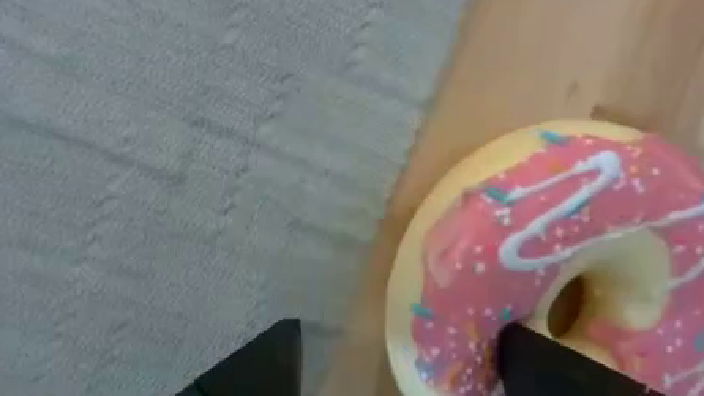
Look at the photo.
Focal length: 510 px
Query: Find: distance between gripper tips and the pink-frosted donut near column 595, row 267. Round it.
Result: 5 cm.
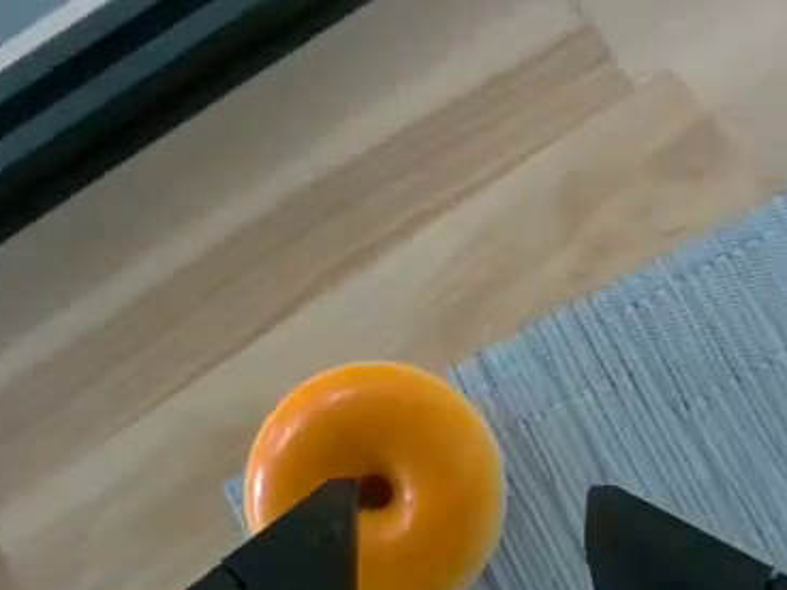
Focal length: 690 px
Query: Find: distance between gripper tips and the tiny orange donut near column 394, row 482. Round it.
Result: 3 cm.
